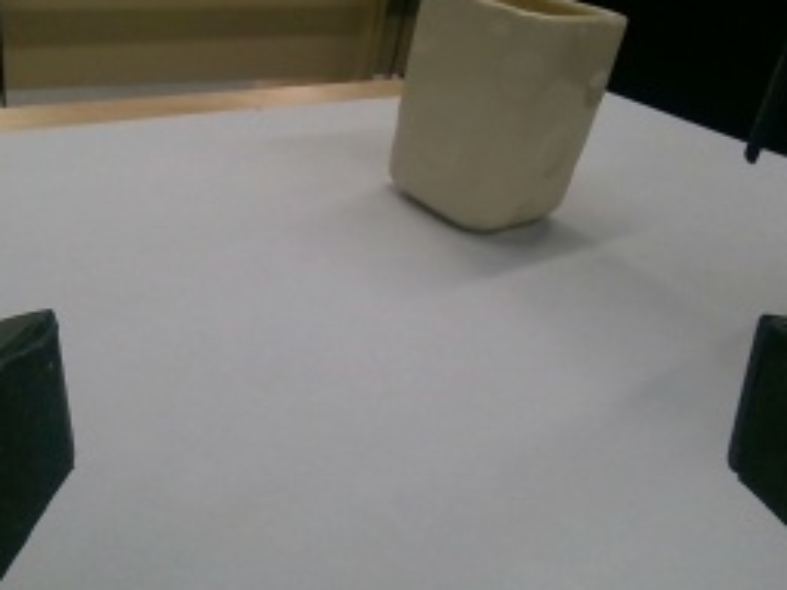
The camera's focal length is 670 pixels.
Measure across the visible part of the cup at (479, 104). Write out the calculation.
Physical size ~ 9.8 cm
Endpoints: (402, 85), (588, 131)
Size in pixels = sqrt((588 - 402)**2 + (131 - 85)**2) = 192 px
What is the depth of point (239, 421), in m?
0.215
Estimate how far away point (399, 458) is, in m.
0.213
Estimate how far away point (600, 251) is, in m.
0.361
